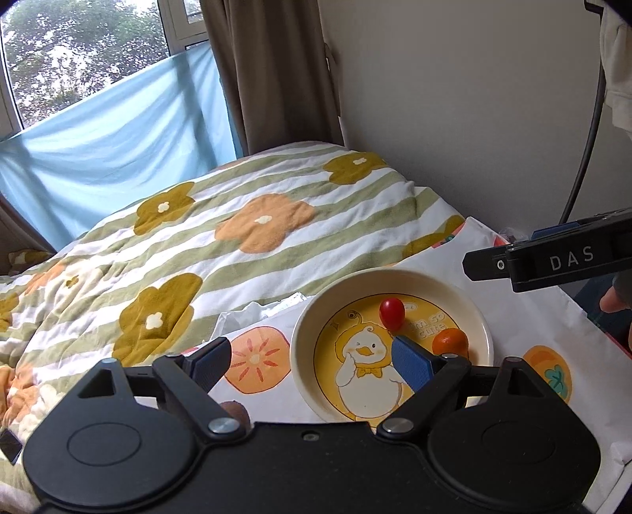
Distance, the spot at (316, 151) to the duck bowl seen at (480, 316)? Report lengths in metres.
1.078m
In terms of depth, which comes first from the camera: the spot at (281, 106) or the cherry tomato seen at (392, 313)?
the cherry tomato seen at (392, 313)
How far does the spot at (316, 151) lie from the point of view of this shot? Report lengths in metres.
1.176m
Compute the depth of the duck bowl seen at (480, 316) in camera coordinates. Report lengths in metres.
0.270m
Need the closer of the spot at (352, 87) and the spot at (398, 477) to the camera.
the spot at (398, 477)
